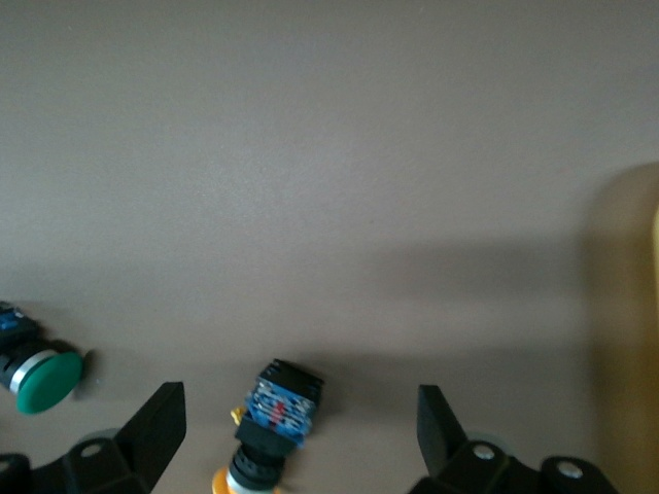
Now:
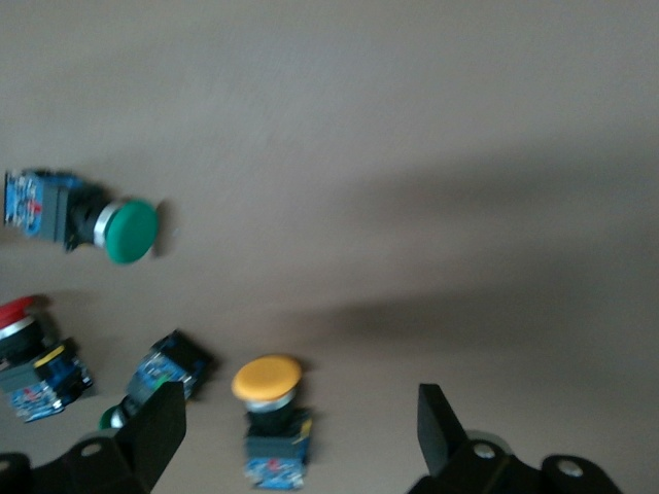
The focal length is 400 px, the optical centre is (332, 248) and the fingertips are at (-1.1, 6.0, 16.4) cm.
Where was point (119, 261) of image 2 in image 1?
[27, 412]
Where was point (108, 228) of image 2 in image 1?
[24, 382]
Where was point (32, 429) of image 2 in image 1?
out of view
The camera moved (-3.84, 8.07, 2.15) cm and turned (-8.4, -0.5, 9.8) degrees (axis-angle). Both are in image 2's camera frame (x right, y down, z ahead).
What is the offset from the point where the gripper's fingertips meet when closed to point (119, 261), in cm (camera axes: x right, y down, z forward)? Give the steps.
Match in image 1: (27, 412)
Lens distortion: small
With the camera's turn undone = (27, 412) rotated by (8.4, 0.5, -9.8) degrees = (74, 392)
Shift in y = 392 - 261 = 131 px
Pixels from centre = 392 - 248 = 144 px
Depth = (focal length · move down - pixels from centre · move ahead) / shift = (400 · 8.07 - 144 · 2.15) / 131 = (3228 - 309.6) / 131 = 2918.4 / 131 = 22.3 cm
Right of the camera = (x - centre x) · depth / focal length = (119 - 332) · 22.3 / 400 = -11.9 cm
Down from the camera = (y - centre y) · depth / focal length = (261 - 248) · 22.3 / 400 = 0.7 cm
Offset = (right, down, depth) - fingertips = (-11.9, 0.7, 22.3) - (-1.1, 6.0, 16.4) = (-10.8, -5.3, 5.9) cm
Would closing now pinch that exact spot? no
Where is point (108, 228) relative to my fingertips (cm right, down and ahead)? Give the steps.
Match in image 1: (24, 382)
Lens distortion: small
With the camera's turn undone = (24, 382) rotated by (8.4, 0.5, -9.8) degrees = (64, 366)
Shift in y = 366 - 228 = 138 px
Pixels from centre = 366 - 248 = 118 px
Depth = (focal length · move down - pixels from centre · move ahead) / shift = (400 · 8.07 - 118 · 2.15) / 138 = (3228 - 253.7) / 138 = 2974.3 / 138 = 21.6 cm
Right of the camera = (x - centre x) · depth / focal length = (108 - 332) · 21.6 / 400 = -12.1 cm
Down from the camera = (y - centre y) · depth / focal length = (228 - 248) · 21.6 / 400 = -1.1 cm
Offset = (right, down, depth) - fingertips = (-12.1, -1.1, 21.6) - (-1.1, 6.0, 16.4) = (-11.0, -7.1, 5.2) cm
Would closing now pinch that exact spot? no
